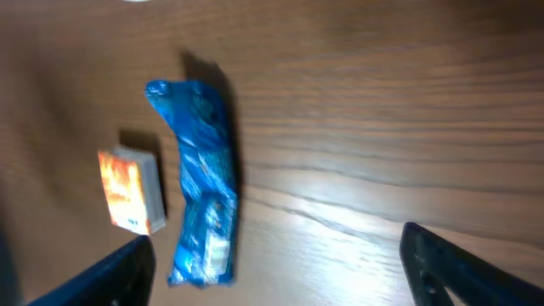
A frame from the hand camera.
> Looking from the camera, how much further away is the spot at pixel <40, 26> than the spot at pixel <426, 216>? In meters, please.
roughly 0.099 m
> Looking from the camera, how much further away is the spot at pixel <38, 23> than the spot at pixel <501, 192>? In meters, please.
roughly 0.120 m
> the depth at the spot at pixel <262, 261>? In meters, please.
roughly 0.243 m
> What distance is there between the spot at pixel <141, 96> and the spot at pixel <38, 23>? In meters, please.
roughly 0.146 m
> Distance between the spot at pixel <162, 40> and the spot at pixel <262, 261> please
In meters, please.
roughly 0.205 m
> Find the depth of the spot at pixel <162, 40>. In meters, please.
roughly 0.222 m
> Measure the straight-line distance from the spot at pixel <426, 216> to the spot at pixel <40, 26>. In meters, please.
roughly 0.387 m
